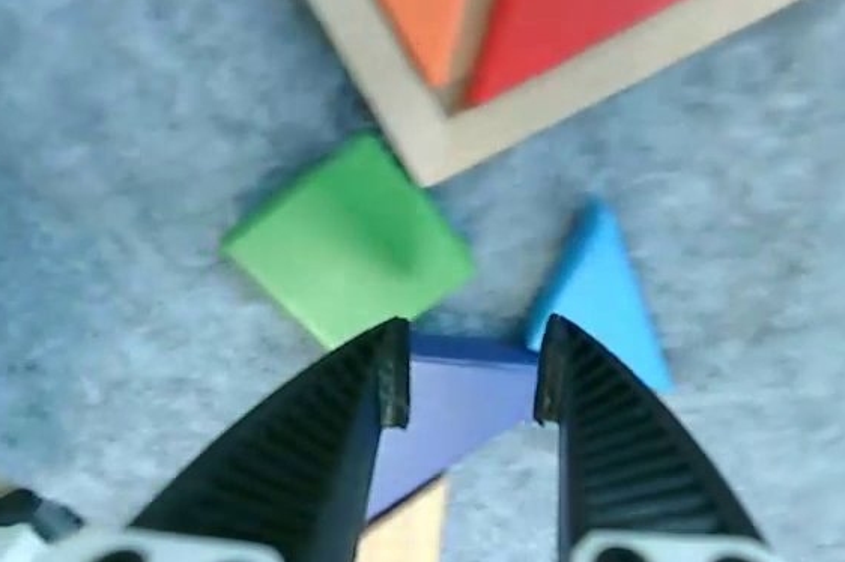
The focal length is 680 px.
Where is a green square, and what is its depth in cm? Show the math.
Position in the image: (352, 250)
Edges: (282, 307), (426, 195)
Size in pixels = sqrt((426 - 282)^2 + (307 - 195)^2) = 182 px
Physical size: about 3.5 cm
Depth = focal length * physical size / size in pixels = 680 * 3.5 / 182 = 13.1 cm
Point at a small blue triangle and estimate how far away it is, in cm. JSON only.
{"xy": [593, 289], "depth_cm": 13.9}
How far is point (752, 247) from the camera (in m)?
0.143
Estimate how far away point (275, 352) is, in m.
0.145
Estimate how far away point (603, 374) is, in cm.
10.6
